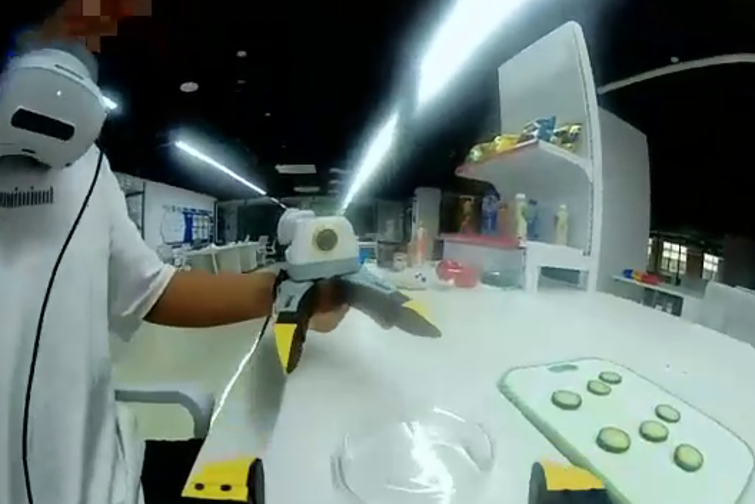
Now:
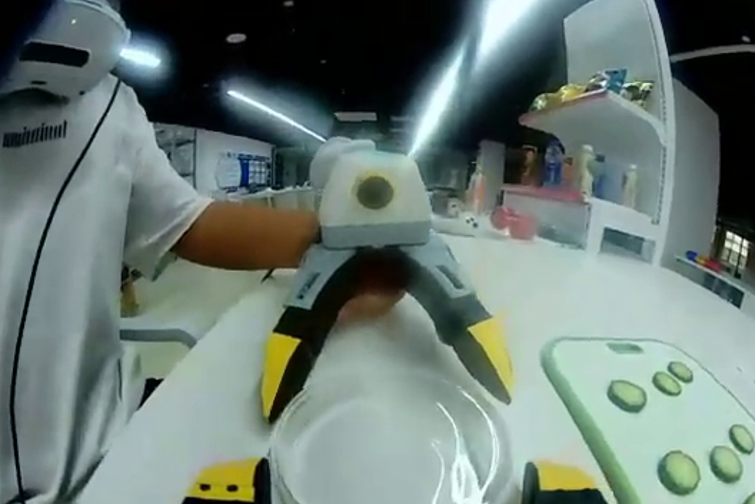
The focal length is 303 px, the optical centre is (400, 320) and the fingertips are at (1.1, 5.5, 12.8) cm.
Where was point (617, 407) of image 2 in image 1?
[558, 408]
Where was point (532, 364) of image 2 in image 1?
[491, 389]
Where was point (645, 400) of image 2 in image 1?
[581, 400]
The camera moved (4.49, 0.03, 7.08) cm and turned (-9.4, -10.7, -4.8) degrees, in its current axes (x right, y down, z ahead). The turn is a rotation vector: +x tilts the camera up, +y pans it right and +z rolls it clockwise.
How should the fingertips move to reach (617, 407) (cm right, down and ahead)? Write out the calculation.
Same point in image 1: (558, 408)
Lens distortion: significant, but it mostly cancels in the depth
With the camera's turn undone = (558, 408) rotated by (9.4, 10.7, 4.8) degrees = (623, 380)
Disparity in y = 380 - 407 = -27 px
Pixels from centre = 380 - 320 = 60 px
Depth = (focal length × move down - pixels from centre × move ahead) / disparity = (303 × 0.03 - 60 × 7.08) / (-27) = (9.09 - 424.8) / (-27) = -415.71 / (-27) = 15.4 cm
Right of the camera ≈ 14.1 cm
Down from the camera ≈ 5.7 cm
From the fingertips = (right, down, depth) - fingertips = (14.1, 5.7, 15.4) - (1.1, 5.5, 12.8) = (13.0, 0.2, 2.6) cm
Would the fingertips close on that exact spot? no
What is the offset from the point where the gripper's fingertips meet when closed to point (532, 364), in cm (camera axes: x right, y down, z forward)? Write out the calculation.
Same point in image 1: (491, 389)
Lens distortion: too large to triangulate
Estimated depth ≈ 21.0 cm
Right of the camera ≈ 9.9 cm
Down from the camera ≈ 3.3 cm
From the fingertips = (right, down, depth) - fingertips = (9.9, 3.3, 21.0) - (1.1, 5.5, 12.8) = (8.8, -2.2, 8.2) cm
Would the fingertips close on that exact spot? no
